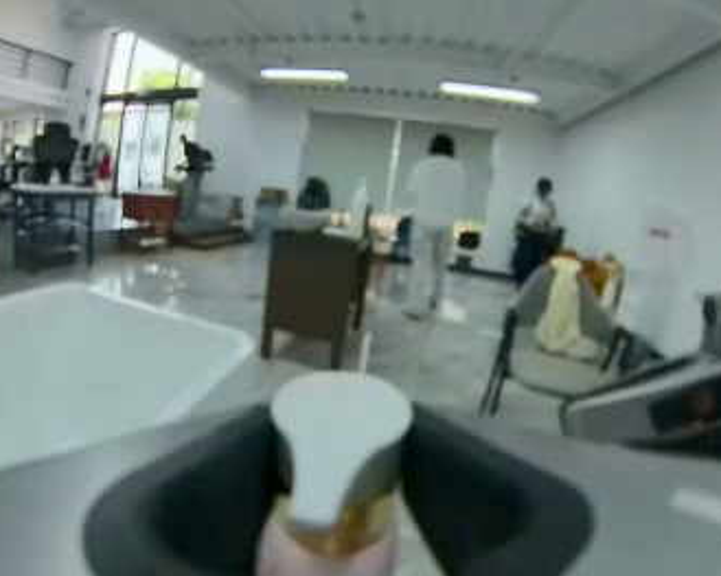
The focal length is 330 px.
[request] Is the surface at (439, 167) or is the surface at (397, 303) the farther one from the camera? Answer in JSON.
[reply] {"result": "surface at (397, 303)"}
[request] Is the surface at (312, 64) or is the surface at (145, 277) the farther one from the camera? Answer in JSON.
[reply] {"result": "surface at (312, 64)"}
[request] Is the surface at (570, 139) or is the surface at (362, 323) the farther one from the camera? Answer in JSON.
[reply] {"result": "surface at (570, 139)"}
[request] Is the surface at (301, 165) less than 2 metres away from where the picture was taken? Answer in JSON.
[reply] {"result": false}
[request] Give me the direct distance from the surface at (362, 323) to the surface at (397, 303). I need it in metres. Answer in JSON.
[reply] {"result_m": 0.72}
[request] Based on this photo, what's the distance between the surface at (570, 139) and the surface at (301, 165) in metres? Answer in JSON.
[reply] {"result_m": 4.24}
